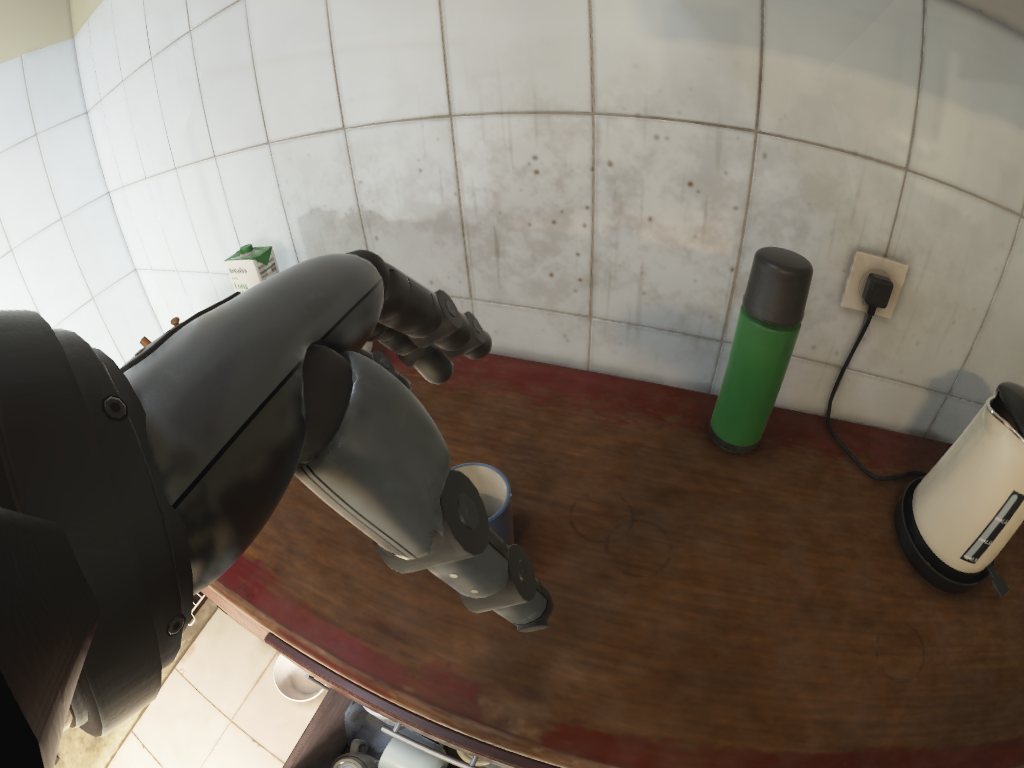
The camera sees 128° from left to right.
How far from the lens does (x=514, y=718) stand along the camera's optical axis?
33.1cm

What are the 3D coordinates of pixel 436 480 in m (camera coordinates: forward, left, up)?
(0.097, 0.016, -0.021)

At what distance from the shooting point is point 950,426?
50.9 cm

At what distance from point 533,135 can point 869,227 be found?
1.496 feet

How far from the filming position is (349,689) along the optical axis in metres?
0.400

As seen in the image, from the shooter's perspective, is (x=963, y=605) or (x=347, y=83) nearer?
(x=963, y=605)

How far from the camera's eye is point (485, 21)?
0.461 metres

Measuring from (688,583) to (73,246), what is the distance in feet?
5.955

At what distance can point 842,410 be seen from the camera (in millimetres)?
593

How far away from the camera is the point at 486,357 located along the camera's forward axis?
75.8cm

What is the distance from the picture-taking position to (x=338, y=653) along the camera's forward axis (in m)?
0.381

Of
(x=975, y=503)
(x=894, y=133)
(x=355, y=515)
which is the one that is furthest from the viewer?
(x=894, y=133)

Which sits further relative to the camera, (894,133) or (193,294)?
(193,294)

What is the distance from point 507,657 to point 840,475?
0.485 meters

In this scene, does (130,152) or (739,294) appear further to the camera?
(130,152)

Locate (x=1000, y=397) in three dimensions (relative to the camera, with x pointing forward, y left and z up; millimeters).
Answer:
(297, -538, -15)

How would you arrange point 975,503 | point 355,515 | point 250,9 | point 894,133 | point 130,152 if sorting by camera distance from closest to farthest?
point 355,515 < point 975,503 < point 894,133 < point 250,9 < point 130,152

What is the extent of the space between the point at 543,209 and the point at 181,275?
1.142 m

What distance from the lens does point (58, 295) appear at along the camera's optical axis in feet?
3.084

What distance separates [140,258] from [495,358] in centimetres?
135.0

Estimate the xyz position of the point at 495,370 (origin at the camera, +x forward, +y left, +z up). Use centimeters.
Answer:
(72.9, 2.6, 2.1)

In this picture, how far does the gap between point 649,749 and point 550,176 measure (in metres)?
0.661

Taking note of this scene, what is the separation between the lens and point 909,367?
1.641 feet
